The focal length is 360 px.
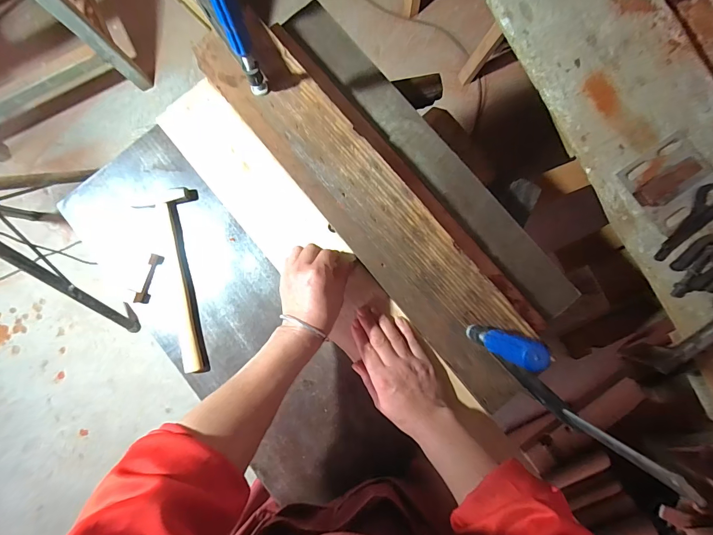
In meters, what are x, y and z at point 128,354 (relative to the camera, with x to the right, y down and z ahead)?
(-0.797, 0.304, 1.284)

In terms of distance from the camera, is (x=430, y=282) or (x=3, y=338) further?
(x=3, y=338)

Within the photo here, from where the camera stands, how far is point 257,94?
0.515 meters

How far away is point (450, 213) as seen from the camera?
548 mm

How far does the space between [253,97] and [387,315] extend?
0.370 m

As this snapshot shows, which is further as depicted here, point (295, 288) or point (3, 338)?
point (3, 338)

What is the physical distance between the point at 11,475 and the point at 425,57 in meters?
2.110

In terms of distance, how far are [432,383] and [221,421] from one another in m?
0.271

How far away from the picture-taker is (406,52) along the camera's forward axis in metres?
1.359

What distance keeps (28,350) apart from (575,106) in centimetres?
184.8

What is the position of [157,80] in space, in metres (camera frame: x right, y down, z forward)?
(-0.763, -0.720, 1.375)

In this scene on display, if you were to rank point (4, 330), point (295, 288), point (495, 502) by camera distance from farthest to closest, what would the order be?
point (4, 330), point (295, 288), point (495, 502)

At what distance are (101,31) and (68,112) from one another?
360 mm

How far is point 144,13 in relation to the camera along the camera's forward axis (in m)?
1.392

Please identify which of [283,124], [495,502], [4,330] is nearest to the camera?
[495,502]

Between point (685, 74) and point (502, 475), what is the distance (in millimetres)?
753

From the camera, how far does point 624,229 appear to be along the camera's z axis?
25.37 inches

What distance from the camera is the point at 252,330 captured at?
554mm

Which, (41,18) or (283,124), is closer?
(283,124)

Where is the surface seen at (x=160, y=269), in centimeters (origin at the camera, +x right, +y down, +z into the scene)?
(-30.2, 0.2, 55.9)

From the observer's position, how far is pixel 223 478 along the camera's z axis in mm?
323

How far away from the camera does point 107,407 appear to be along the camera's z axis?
1252mm

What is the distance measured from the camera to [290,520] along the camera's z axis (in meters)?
0.439
